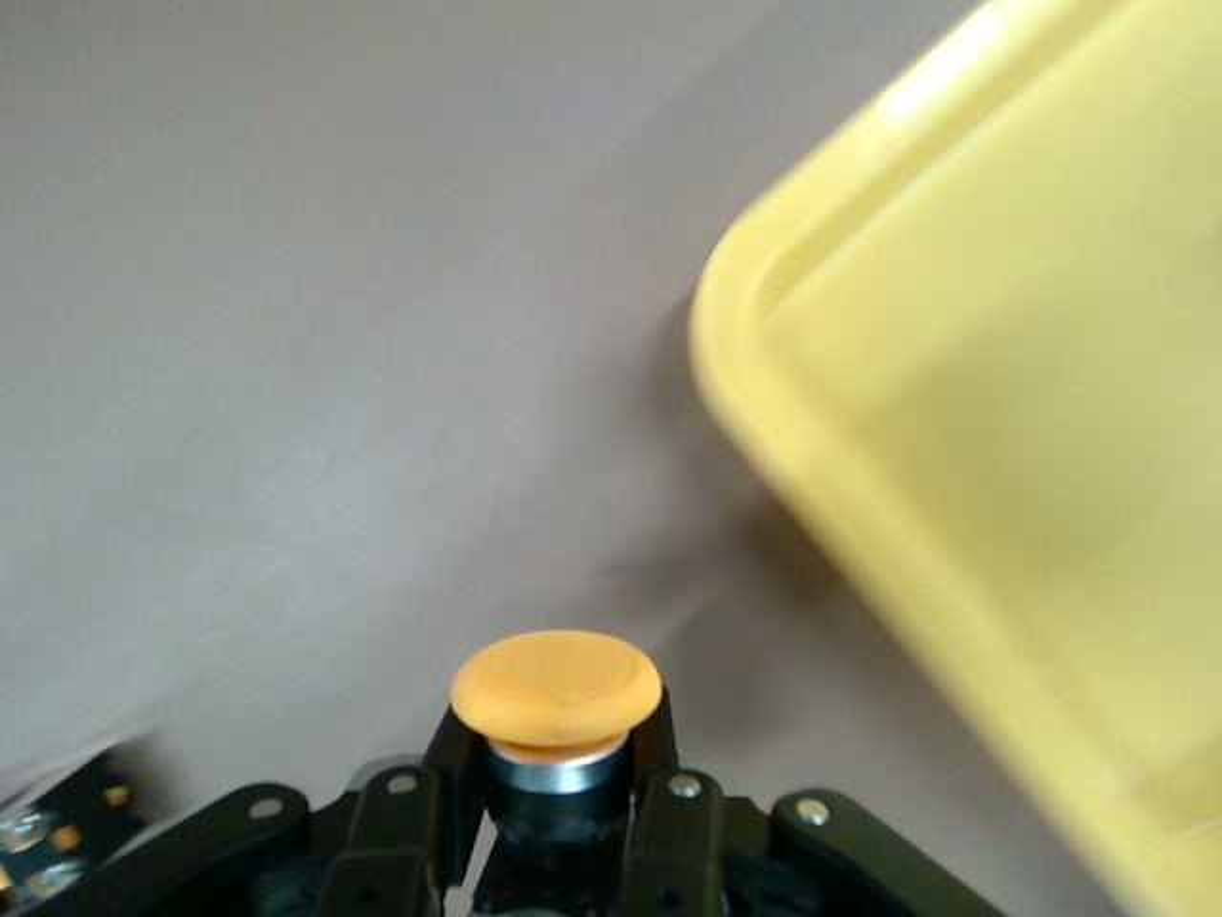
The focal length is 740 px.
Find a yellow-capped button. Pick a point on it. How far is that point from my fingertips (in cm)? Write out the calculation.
Where the fingertips would meet: pixel (567, 730), depth ≈ 16.4 cm
Yellow-capped button: pixel (545, 692), depth ≈ 13.2 cm
Forward = object depth − fingertip depth = 13.2 − 16.4 = -3.2 cm
Right of the fingertips ≈ -0.2 cm
Down from the fingertips ≈ -1.8 cm
Distance = √(forward² + right² + down²) = √((-3.2)² + (-0.2)² + (-1.8)²) = 3.7 cm
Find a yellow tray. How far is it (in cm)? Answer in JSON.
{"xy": [957, 329], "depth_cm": 21.7}
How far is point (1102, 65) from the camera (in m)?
0.21
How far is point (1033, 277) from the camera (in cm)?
21.5
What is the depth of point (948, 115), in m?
0.19
